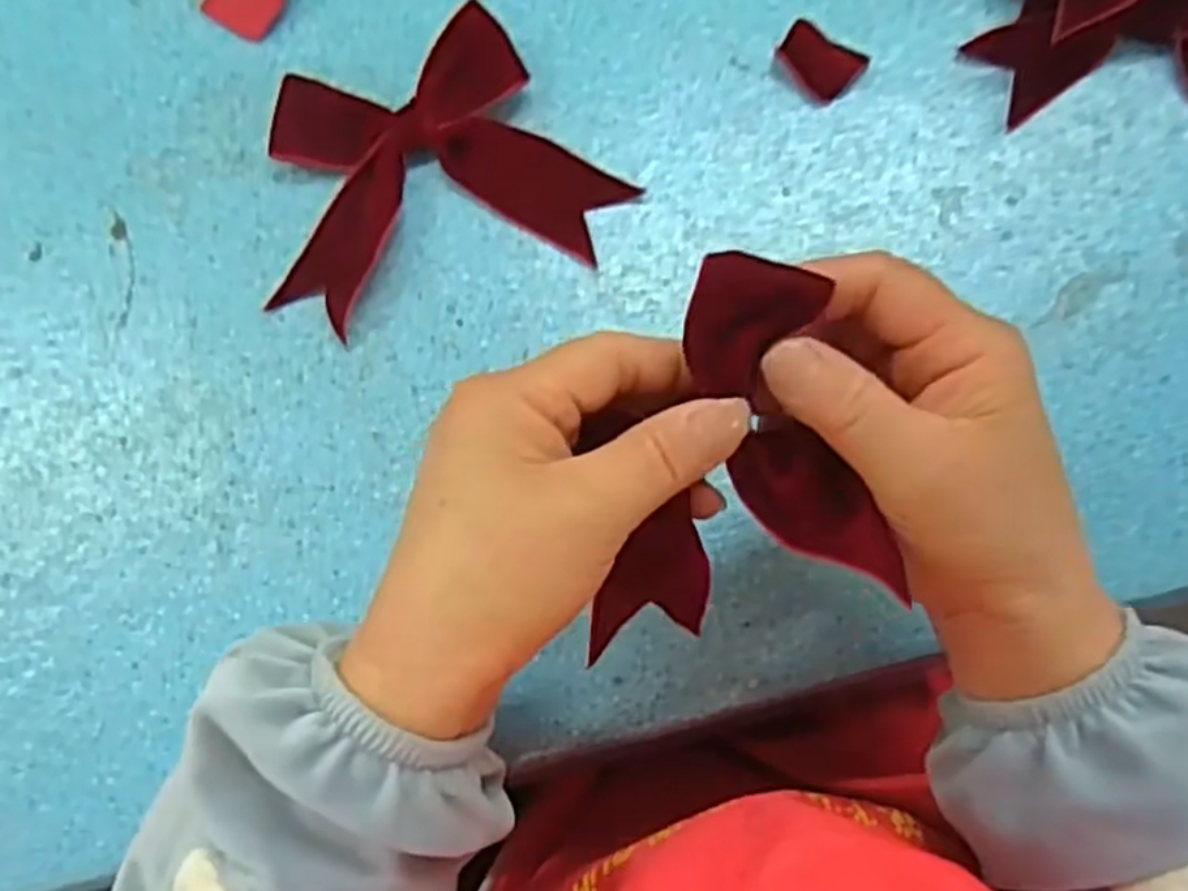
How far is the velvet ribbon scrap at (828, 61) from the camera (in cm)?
40.2
